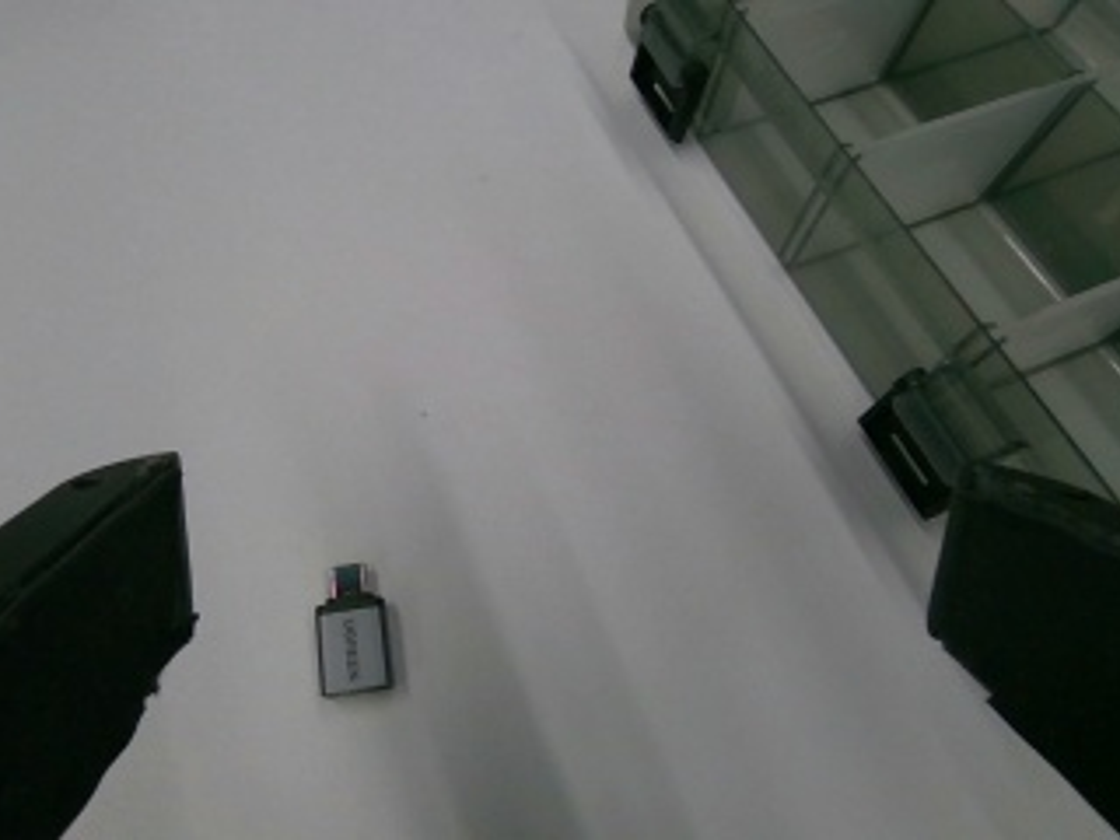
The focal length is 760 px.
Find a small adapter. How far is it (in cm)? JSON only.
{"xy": [355, 673], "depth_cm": 15.4}
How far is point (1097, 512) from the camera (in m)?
0.073
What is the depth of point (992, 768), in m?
0.149
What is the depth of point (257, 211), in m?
0.210
